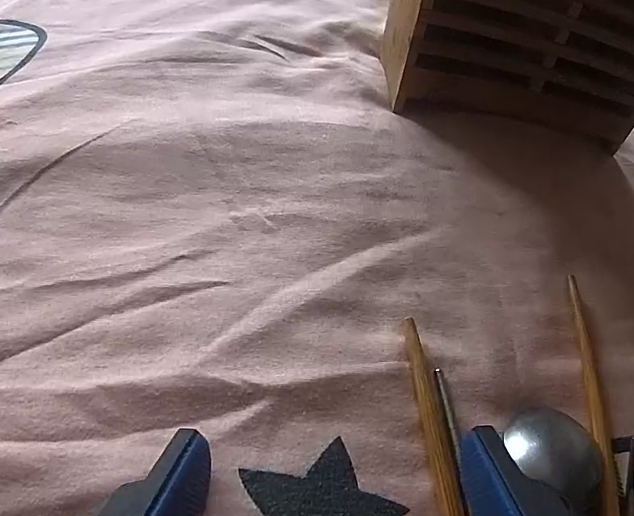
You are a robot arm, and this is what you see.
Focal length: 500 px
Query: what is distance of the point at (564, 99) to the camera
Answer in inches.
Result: 9 inches
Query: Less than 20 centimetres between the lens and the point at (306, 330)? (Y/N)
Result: Y
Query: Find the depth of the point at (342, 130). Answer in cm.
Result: 21 centimetres
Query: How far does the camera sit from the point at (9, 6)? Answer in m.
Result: 0.27 metres
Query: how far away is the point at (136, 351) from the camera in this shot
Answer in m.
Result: 0.14 metres
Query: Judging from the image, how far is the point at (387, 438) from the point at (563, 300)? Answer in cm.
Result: 9 centimetres
